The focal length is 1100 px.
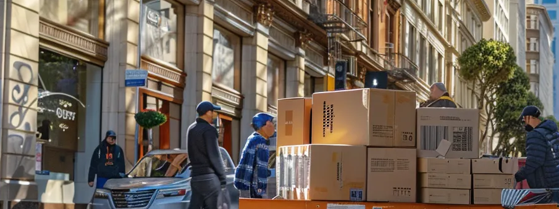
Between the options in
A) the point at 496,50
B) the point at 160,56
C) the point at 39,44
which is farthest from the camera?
the point at 496,50

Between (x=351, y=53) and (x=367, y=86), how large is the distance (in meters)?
1.43

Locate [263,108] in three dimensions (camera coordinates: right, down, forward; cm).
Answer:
(-47, 11, 3282)

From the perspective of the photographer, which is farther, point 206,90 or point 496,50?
point 496,50

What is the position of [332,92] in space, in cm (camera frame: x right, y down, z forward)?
(49, -11, 1010)

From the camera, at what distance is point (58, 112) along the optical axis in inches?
874

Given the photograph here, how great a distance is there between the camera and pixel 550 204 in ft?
32.1

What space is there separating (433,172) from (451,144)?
1.20 ft

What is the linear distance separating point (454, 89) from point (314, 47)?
3008 centimetres

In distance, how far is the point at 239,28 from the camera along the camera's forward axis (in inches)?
1215

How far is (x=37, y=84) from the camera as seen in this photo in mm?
20737

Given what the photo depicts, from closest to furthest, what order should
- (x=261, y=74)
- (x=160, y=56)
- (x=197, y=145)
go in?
(x=197, y=145)
(x=160, y=56)
(x=261, y=74)

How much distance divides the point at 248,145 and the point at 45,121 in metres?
10.5

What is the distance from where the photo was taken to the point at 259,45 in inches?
1266

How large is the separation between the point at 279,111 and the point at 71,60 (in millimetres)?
12698

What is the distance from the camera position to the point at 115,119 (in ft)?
77.7

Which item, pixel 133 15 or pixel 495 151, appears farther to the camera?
pixel 495 151

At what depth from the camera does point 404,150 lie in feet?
32.2

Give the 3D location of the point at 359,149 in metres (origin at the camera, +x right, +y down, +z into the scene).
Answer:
(0.71, 0.40, 9.78)

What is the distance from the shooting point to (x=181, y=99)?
27828 mm

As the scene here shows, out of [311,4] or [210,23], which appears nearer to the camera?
[210,23]

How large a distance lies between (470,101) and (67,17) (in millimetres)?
55346

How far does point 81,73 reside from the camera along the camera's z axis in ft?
76.2
